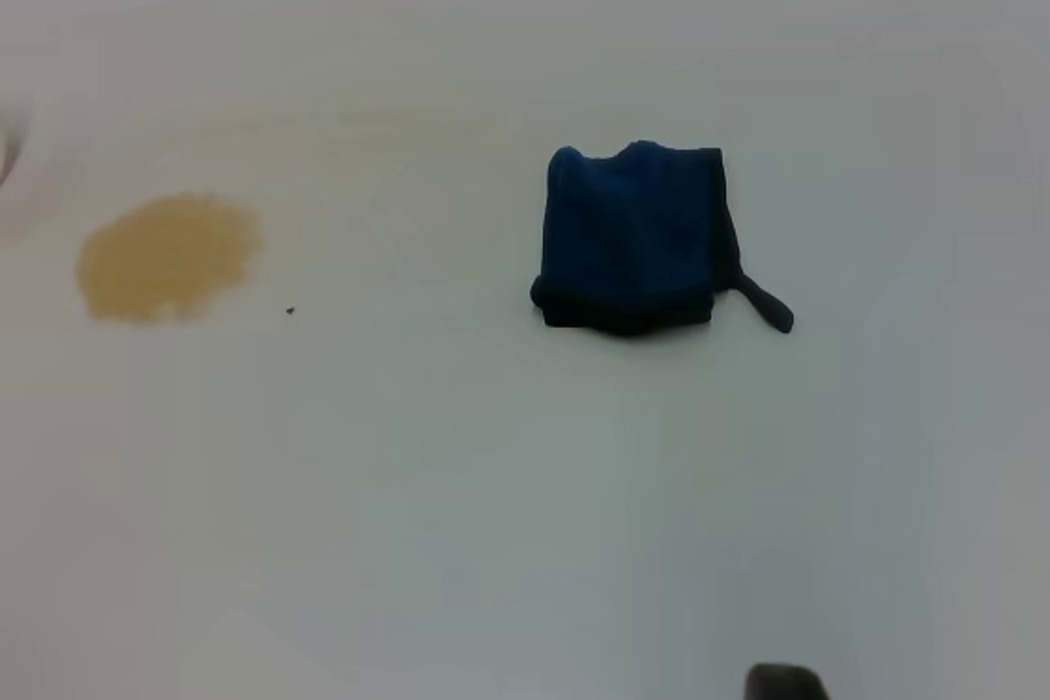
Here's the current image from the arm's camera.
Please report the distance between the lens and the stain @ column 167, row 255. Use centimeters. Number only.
61.6
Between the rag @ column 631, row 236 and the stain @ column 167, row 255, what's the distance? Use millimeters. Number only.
250
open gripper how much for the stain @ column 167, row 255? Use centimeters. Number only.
9.7
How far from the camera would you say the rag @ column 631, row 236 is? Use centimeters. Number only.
58.5
